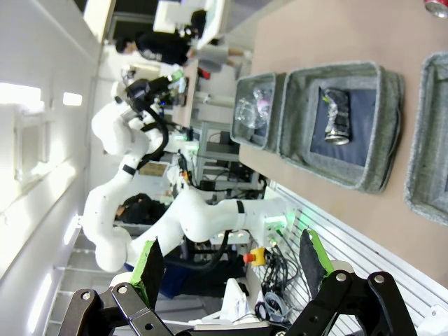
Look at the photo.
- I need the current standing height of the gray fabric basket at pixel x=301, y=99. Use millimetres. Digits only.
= 77
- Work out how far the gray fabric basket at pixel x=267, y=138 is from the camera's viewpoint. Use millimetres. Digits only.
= 668
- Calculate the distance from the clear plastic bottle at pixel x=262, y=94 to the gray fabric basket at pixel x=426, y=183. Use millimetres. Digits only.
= 592
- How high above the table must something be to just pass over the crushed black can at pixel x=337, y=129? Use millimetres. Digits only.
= 51
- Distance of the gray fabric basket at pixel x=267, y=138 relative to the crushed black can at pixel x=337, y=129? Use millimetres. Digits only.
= 224
